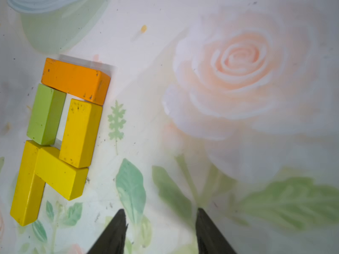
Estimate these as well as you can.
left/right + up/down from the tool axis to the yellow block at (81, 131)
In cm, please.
Left 7.7 cm, up 2.7 cm.
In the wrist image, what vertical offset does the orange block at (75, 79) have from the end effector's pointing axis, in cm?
Up 6.8 cm.
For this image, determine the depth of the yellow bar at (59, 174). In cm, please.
Around 14.5 cm.
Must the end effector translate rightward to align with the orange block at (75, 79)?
No.
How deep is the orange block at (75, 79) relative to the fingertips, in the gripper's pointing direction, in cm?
Around 8.5 cm.
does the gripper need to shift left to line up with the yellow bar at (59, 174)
Yes.
